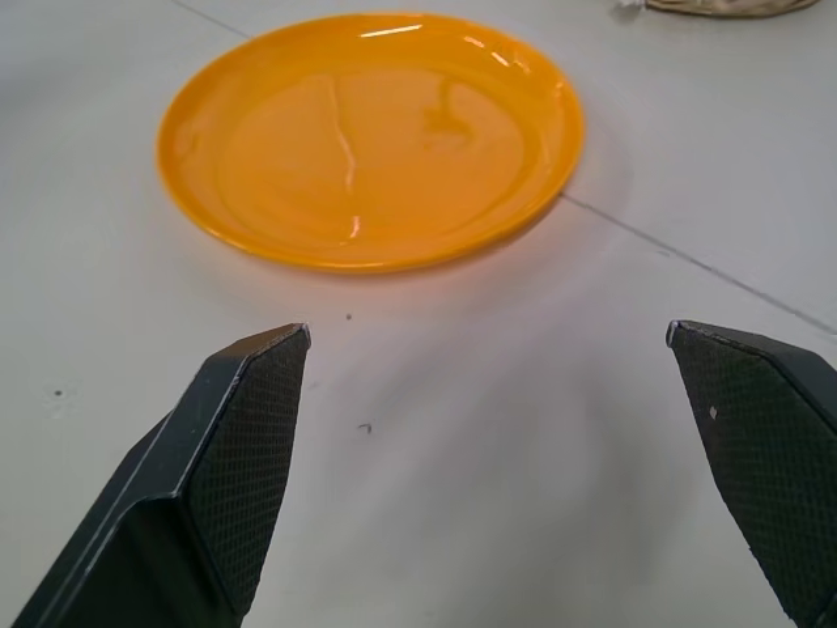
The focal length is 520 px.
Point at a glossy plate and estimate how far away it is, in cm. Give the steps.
Position in the image: (374, 143)
Edges: (156, 143), (582, 143)
Apparent size = 582 - 156 = 426 px
Real size ~ 20.6 cm
Distance from the camera = focal length * real size / apparent size = 520 * 20.6 / 426 = 25.1 cm
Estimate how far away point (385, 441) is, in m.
0.169
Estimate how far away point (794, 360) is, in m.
0.074
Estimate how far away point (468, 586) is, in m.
0.139
